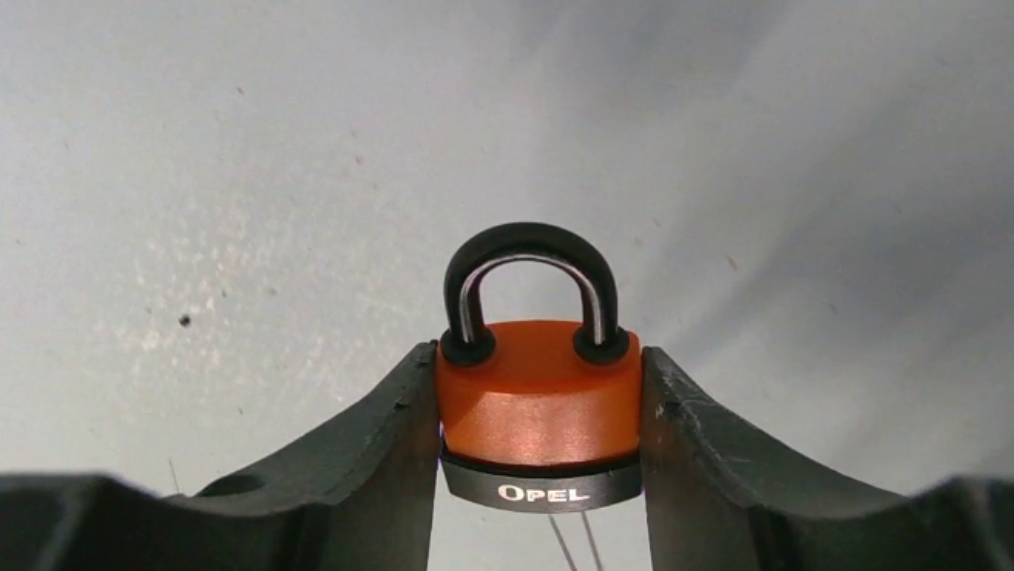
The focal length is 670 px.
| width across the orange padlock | 41 millimeters |
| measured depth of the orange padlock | 131 millimeters |
